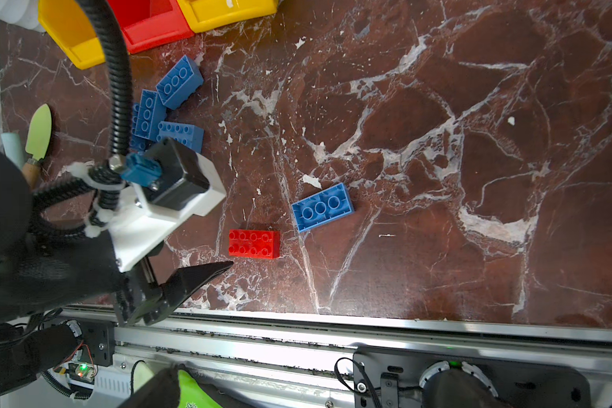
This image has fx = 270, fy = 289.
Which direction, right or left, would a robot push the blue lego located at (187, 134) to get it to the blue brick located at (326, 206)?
Right.
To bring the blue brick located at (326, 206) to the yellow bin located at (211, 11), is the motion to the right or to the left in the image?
Left.
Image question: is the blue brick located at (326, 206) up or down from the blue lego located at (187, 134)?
Down.
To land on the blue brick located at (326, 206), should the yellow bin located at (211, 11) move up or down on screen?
Down.
